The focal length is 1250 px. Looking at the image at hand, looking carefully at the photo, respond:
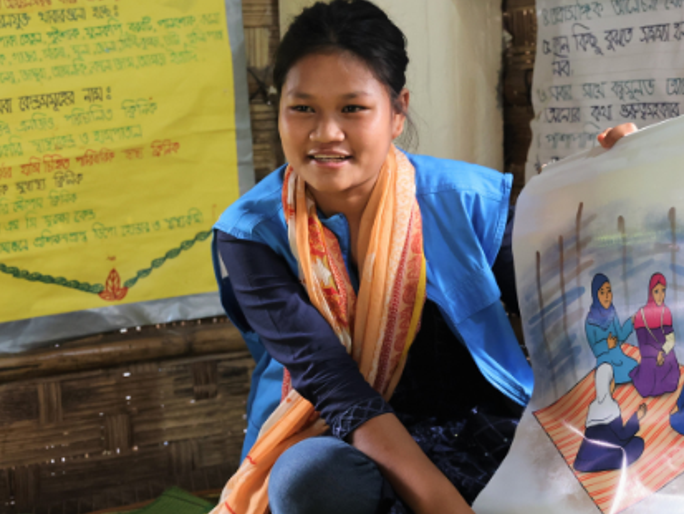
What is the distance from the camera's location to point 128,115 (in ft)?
10.00

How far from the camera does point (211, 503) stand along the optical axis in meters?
3.06

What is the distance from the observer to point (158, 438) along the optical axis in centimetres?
317

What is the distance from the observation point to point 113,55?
9.93ft

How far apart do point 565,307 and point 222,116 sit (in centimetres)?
132

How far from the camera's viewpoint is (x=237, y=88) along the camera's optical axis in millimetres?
3187

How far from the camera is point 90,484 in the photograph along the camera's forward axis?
3.09 meters

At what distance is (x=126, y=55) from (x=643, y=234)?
1514 mm

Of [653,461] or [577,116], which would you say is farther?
[577,116]

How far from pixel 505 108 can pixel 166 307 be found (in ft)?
3.32

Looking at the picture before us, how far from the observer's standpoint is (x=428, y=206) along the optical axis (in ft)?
7.81

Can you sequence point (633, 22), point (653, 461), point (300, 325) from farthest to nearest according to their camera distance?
point (633, 22) > point (300, 325) > point (653, 461)

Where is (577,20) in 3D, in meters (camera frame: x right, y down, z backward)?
(0.54, -0.54, -2.96)

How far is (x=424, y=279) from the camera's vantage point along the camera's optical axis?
232cm

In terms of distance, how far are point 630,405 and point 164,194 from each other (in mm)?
1485

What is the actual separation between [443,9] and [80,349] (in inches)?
48.5

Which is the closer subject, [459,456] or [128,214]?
[459,456]

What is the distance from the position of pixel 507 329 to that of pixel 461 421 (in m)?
0.19

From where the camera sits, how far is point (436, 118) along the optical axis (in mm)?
3147

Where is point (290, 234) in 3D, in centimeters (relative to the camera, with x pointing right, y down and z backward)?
(-10, -4, -234)

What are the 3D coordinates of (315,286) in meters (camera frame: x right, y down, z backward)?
(-0.05, 0.05, -2.29)

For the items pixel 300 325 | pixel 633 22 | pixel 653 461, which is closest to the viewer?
pixel 653 461

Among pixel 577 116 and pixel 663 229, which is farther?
pixel 577 116
